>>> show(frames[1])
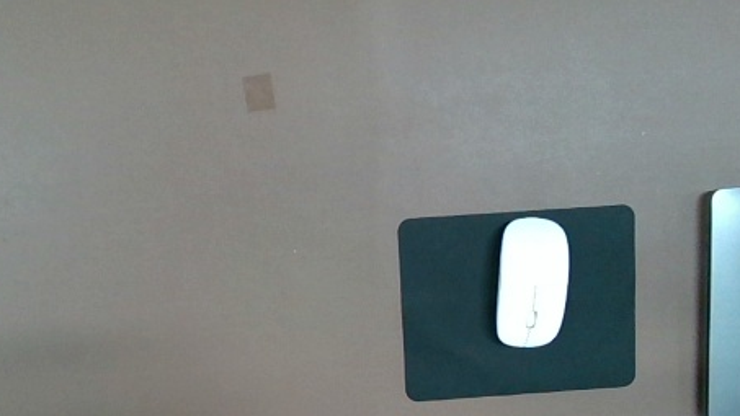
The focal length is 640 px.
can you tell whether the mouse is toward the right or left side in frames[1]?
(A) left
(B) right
B

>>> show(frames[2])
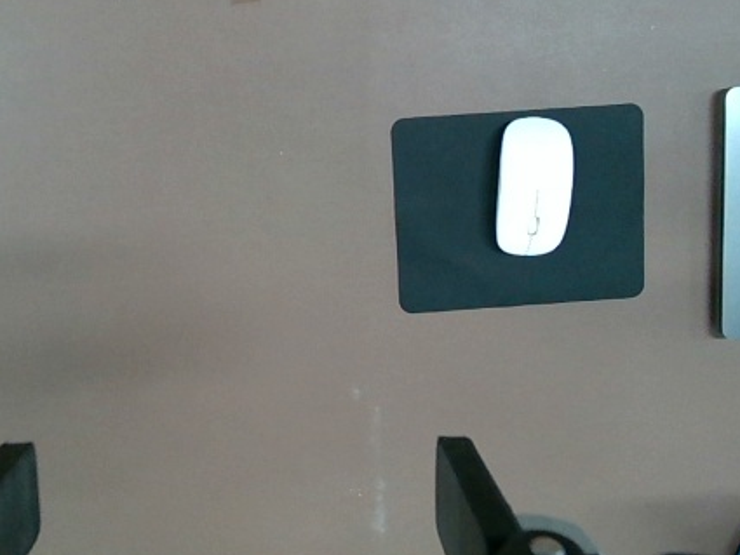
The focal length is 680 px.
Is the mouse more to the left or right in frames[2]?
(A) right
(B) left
A

